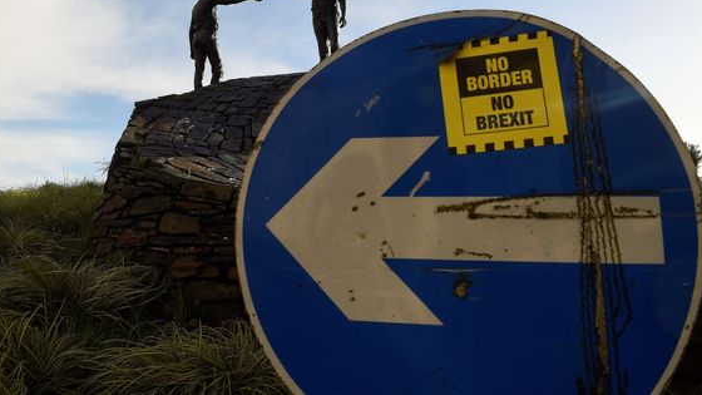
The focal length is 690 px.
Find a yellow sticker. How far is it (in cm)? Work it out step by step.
Position in the image: (503, 94)
Edges: (446, 121), (557, 70)
Apparent size = sqrt((557 - 446)^2 + (121 - 70)^2) = 122 px
Real size: about 15.6 cm
Distance from the camera = focal length * real size / apparent size = 690 * 15.6 / 122 = 88.2 cm
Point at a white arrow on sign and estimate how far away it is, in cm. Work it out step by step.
Position in the image: (428, 231)
Edges: (270, 227), (661, 231)
Apparent size = sqrt((661 - 270)^2 + (231 - 227)^2) = 391 px
Real size: about 49.8 cm
Distance from the camera = focal length * real size / apparent size = 690 * 49.8 / 391 = 87.9 cm
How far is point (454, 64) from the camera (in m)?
0.898
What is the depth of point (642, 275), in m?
0.841
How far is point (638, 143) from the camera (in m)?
0.853
